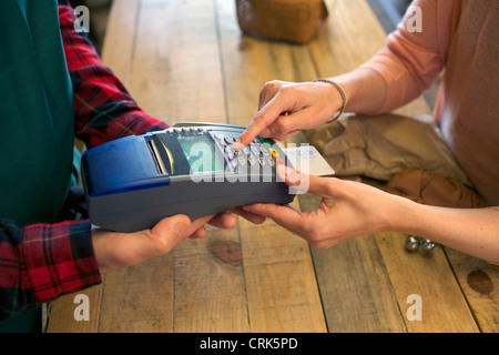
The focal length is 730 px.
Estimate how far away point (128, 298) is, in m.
0.778
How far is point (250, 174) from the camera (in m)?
0.682
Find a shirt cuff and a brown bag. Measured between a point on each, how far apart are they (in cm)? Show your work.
Shirt cuff: pixel (60, 259), depth ~ 66.4 cm
Brown bag: pixel (434, 190), depth ~ 85.2 cm
Difference across the image ~ 39.3 cm
Depth difference = 85.2 - 66.4 = 18.8 cm
Total distance = sqrt(difference across the image**2 + depth difference**2) = sqrt(39.3**2 + 18.8**2) = 43.6 cm
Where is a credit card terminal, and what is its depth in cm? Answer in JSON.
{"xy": [180, 174], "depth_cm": 65.5}
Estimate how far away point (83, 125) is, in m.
0.803
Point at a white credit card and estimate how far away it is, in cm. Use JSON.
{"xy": [308, 160], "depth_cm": 72.9}
